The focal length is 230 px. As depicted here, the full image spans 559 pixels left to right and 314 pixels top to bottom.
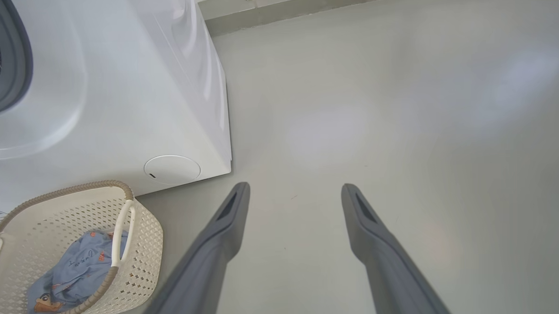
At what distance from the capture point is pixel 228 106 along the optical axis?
69.2 cm

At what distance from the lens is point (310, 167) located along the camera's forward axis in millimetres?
526

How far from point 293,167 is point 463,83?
51.7 centimetres

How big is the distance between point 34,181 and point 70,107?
211mm

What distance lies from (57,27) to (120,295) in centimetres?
36.6

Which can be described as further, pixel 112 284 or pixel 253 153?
pixel 253 153

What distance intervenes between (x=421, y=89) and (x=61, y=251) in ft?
3.10

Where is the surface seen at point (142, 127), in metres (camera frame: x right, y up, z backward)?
(-0.225, 0.049, -0.385)

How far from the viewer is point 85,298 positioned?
423 millimetres

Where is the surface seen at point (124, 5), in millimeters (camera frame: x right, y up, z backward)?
(-172, 167, -248)

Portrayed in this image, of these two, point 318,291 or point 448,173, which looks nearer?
point 318,291

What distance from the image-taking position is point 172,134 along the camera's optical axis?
412 millimetres

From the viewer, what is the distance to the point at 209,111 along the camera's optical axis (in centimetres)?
47.4

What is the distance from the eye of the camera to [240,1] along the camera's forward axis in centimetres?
93.0

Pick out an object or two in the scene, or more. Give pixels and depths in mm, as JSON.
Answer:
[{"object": "round white cover", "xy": [172, 169], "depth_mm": 490}]

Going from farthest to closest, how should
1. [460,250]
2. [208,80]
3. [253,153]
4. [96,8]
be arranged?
[253,153] → [208,80] → [460,250] → [96,8]

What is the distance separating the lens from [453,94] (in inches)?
22.58

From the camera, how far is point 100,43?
0.27 m
